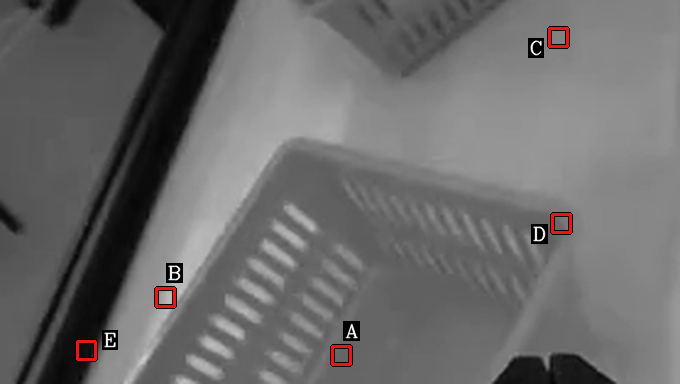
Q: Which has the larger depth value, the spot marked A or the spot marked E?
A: spot marked E
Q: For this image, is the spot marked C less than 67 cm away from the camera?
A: yes
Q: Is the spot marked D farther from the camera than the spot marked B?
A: no
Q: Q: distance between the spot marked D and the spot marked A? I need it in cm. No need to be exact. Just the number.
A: 11
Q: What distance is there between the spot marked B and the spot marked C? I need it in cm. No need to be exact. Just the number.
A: 19
